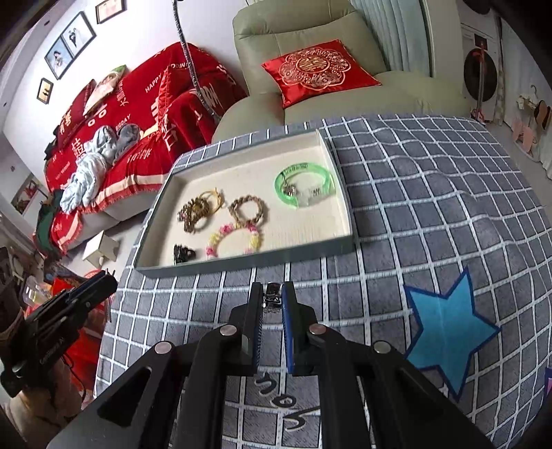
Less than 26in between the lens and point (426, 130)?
yes
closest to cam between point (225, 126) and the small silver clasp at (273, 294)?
the small silver clasp at (273, 294)
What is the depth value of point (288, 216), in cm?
about 26.5cm
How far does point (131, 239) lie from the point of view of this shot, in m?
about 1.350m
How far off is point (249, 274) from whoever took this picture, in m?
about 0.240m
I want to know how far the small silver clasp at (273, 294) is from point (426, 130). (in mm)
about 405mm
